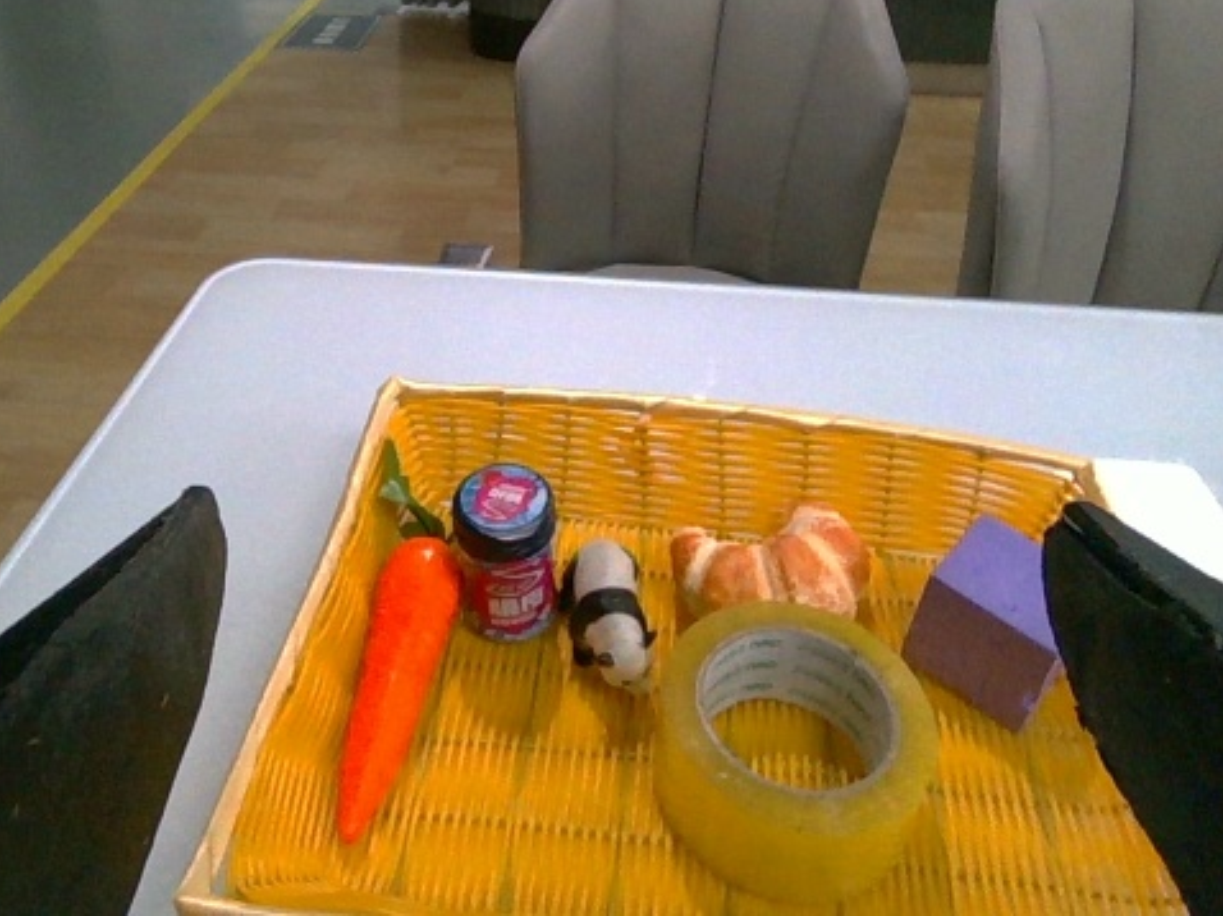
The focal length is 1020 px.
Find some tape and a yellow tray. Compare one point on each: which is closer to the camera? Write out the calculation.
Tape: at (796, 845), depth ≈ 36.9 cm
Yellow tray: at (518, 812), depth ≈ 41.9 cm
Comparison: 36.9 < 41.9
Closer: tape
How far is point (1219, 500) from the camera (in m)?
0.594
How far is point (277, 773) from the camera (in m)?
0.386
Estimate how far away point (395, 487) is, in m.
0.514
